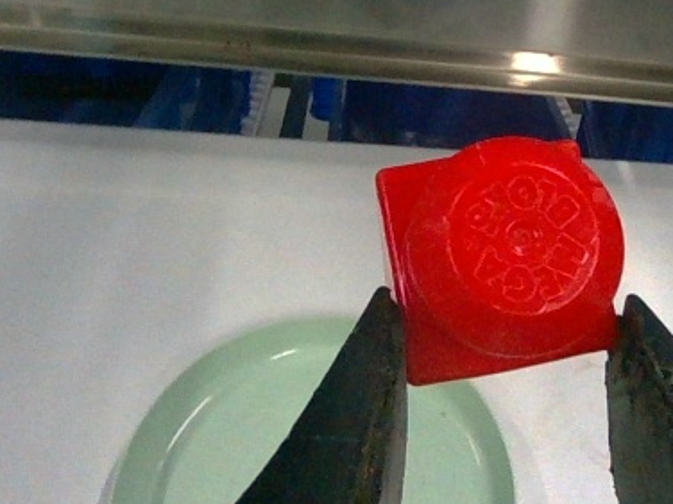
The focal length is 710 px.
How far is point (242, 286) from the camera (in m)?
0.43
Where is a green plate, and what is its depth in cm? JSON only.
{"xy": [219, 422], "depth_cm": 36.1}
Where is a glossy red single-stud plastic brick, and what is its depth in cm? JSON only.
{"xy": [502, 231], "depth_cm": 9.6}
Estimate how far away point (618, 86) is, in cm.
49.6
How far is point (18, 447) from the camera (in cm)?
34.1
